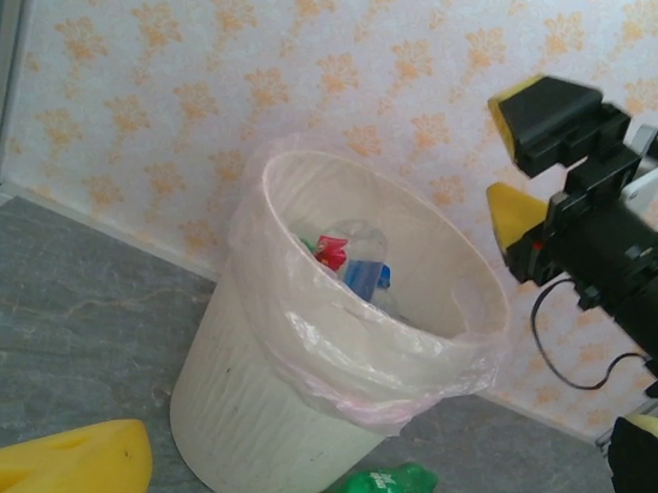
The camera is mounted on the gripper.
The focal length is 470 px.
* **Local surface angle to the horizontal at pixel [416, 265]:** 85°
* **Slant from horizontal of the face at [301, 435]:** 85°
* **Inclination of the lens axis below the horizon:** 28°
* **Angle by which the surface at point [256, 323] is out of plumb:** 14°
